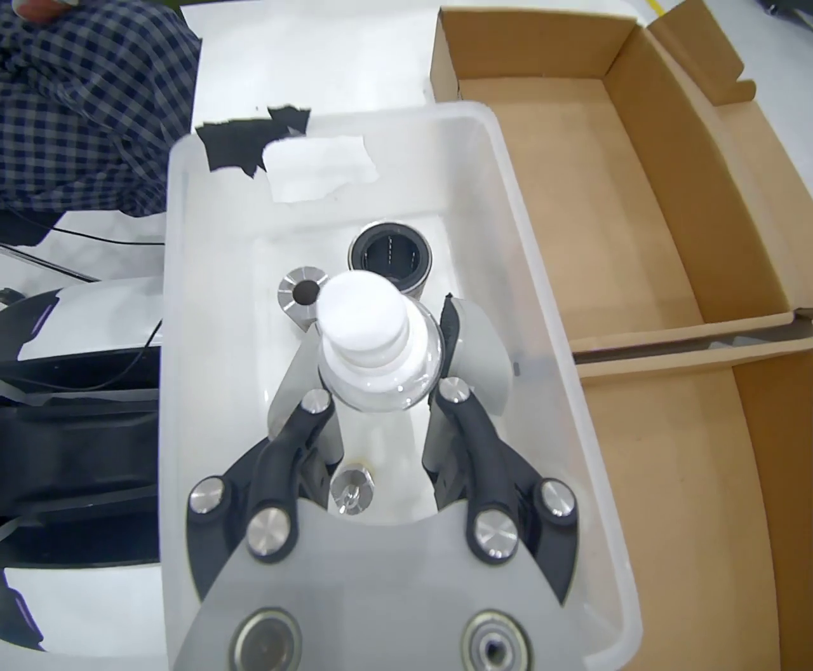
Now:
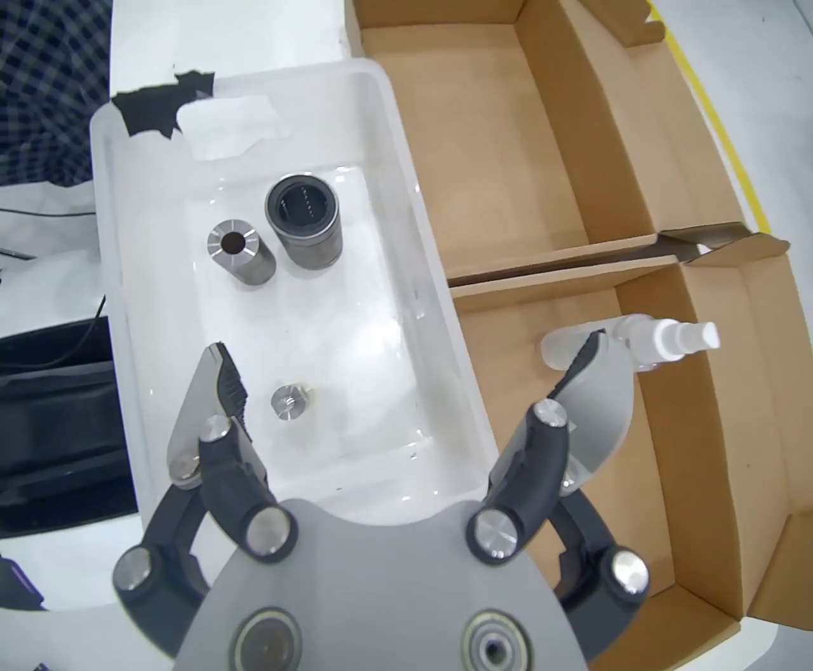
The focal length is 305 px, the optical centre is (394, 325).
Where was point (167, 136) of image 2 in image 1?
[250, 174]
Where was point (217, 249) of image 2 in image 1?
[290, 298]
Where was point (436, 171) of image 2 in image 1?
hidden
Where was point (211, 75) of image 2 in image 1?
[307, 111]
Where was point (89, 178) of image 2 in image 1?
[160, 210]
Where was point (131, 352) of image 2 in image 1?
[180, 424]
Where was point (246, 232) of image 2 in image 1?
[319, 281]
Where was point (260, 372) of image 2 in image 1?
hidden
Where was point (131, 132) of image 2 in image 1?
[212, 167]
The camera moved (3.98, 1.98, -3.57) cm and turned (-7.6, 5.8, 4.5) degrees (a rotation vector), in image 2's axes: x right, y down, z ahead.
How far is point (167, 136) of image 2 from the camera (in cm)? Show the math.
Same point in image 1: (250, 174)
Lens distortion: too large to triangulate
Estimated depth ≈ 21.1 cm
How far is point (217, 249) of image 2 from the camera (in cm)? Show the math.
Same point in image 1: (290, 298)
Lens distortion: small
Without the rotation = (290, 298) rotated by (7.6, -5.8, -4.5) degrees = (248, 265)
Shift in x = 248 − 217 = 31 px
Pixels from centre = 248 − 394 = -146 px
Depth = (focal length × move right − pixels from centre × move ahead) / shift = (305 × 3.98 − (-146) × (-3.57)) / 31 = (1213.9 − 521.22) / 31 = 692.68 / 31 = 22.3 cm
